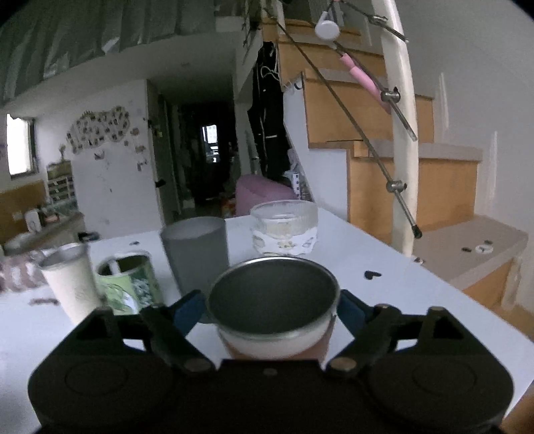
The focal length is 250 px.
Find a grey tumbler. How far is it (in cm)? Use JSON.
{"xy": [195, 244], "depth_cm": 23.5}
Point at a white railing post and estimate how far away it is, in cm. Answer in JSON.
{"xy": [395, 51], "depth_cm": 31.9}
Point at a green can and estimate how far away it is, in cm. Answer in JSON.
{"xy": [126, 279], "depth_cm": 23.3}
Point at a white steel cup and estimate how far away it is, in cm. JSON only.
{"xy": [67, 271], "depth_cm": 21.6}
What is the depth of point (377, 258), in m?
0.382
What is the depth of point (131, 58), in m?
1.553
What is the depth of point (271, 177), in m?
1.150
